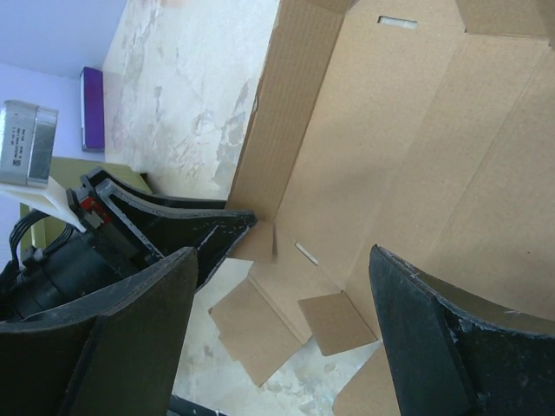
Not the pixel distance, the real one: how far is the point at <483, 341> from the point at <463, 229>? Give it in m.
Around 0.14m.
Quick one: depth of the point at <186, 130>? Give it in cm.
Around 45cm.
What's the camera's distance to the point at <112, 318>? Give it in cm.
Around 8cm.
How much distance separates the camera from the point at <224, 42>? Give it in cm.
Around 37cm.
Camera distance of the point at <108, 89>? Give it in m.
Around 0.75m.
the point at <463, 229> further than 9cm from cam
Yes.
